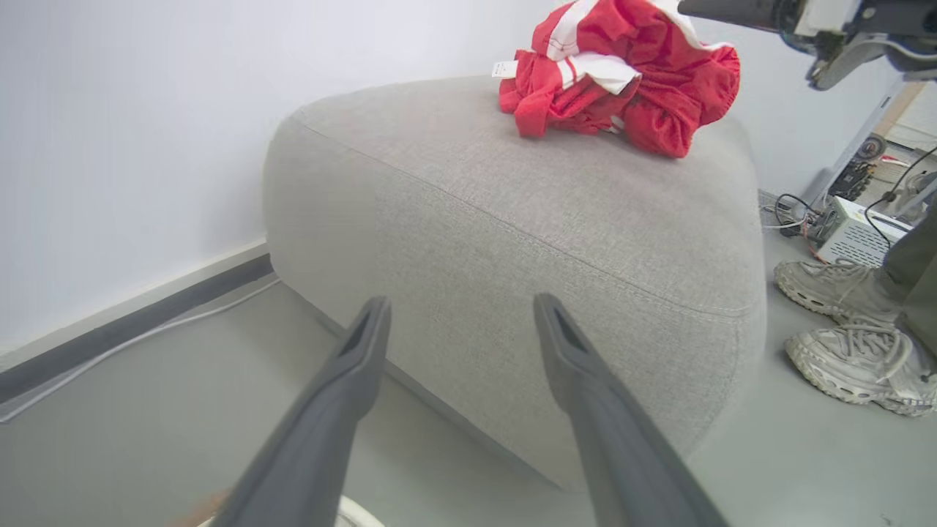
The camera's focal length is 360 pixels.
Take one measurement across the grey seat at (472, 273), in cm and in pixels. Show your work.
Real size ≈ 50.5 cm
Edges: (266, 238), (766, 323)
Apparent size = sqrt((766 - 266)^2 + (323 - 238)^2) = 507 px
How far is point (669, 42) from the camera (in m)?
0.337
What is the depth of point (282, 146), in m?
0.384
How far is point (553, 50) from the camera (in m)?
0.366
